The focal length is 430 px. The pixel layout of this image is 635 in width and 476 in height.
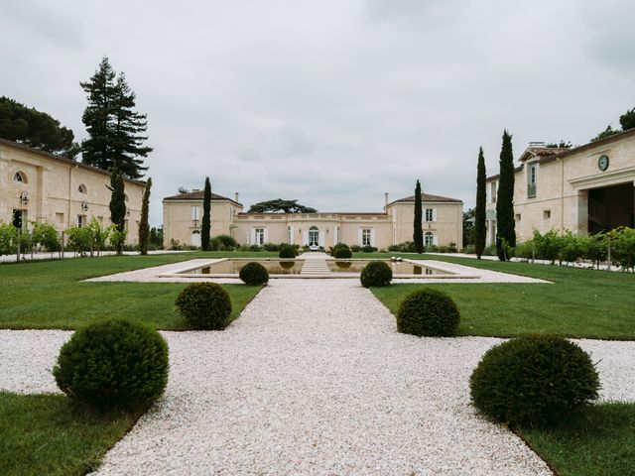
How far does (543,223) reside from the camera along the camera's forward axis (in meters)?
28.8

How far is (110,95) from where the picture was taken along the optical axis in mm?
45250

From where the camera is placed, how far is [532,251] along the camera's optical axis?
22516mm

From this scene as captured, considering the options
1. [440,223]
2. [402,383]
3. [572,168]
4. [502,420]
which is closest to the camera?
[502,420]

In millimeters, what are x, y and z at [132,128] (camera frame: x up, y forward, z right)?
(11563, 45188, -19516)

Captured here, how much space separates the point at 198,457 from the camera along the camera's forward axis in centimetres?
271

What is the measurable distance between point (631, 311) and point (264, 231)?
3785 cm

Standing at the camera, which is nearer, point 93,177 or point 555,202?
point 555,202

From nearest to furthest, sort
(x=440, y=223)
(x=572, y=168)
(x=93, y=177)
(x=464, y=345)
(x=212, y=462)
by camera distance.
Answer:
(x=212, y=462) < (x=464, y=345) < (x=572, y=168) < (x=93, y=177) < (x=440, y=223)

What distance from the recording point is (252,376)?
14.5 feet

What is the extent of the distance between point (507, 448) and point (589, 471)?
0.49 meters

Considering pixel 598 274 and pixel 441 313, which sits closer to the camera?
pixel 441 313

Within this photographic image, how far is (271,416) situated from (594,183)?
87.5ft

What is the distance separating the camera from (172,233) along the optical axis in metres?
43.2

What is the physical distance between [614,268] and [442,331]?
16.6 meters

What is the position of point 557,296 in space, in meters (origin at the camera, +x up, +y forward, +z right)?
(-1.31, 9.65, 5.40)

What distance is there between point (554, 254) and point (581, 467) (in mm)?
20197

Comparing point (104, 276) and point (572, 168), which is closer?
point (104, 276)

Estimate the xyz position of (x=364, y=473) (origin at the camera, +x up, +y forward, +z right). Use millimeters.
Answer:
(-1395, 2537, 279)

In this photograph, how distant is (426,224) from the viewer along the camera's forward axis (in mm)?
42781

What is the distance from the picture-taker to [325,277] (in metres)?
13.9

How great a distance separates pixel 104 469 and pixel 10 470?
514mm

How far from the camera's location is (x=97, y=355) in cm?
325
